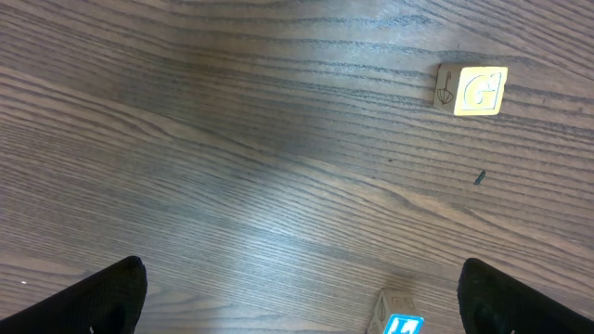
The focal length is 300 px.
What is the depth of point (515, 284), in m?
0.075
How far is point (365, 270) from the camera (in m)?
0.278
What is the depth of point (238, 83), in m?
0.214
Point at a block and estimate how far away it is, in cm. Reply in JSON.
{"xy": [469, 88], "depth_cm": 18.8}
